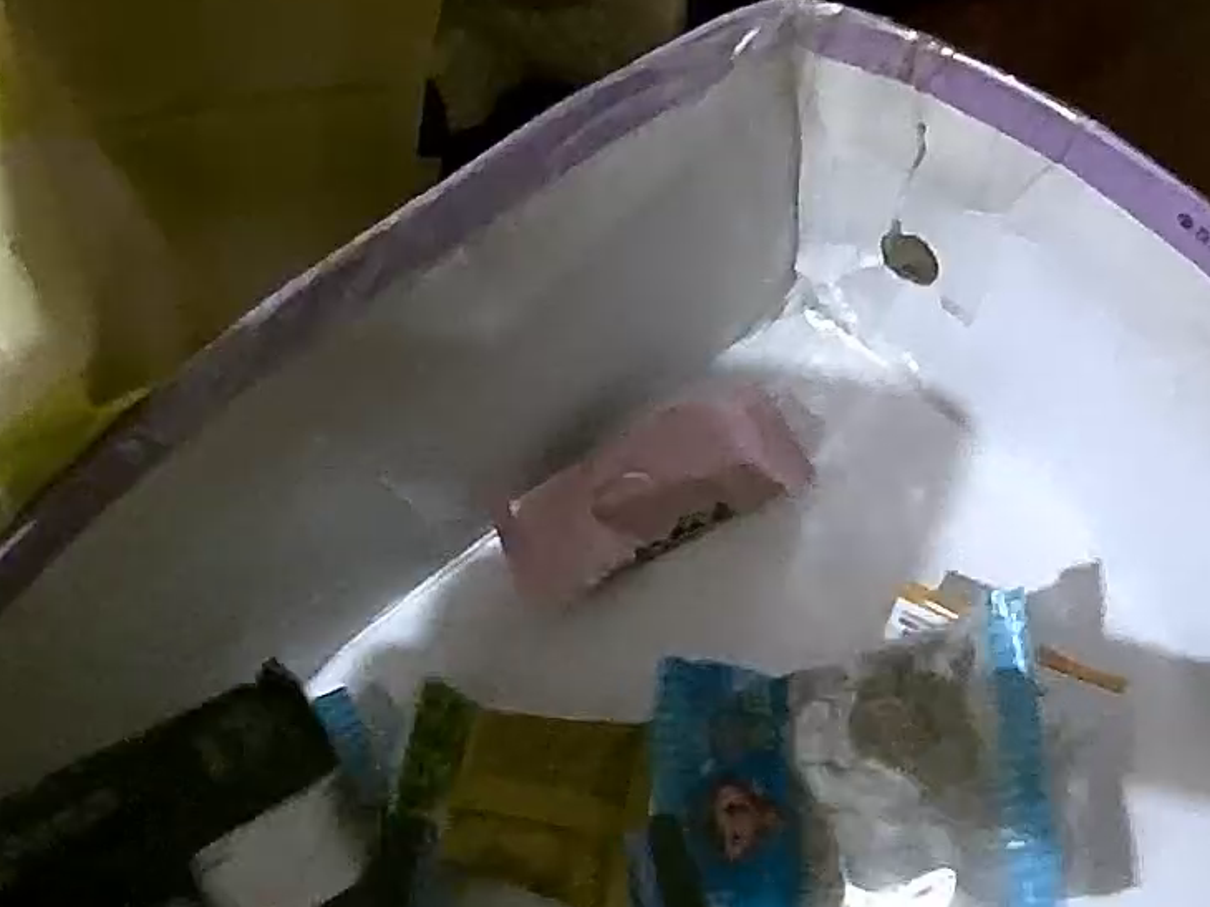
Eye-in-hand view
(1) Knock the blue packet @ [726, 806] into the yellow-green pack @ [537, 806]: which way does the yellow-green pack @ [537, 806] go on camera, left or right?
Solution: left
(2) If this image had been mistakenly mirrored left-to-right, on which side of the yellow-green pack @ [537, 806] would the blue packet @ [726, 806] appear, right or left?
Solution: left
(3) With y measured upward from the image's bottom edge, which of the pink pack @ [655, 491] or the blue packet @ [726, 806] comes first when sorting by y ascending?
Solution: the blue packet
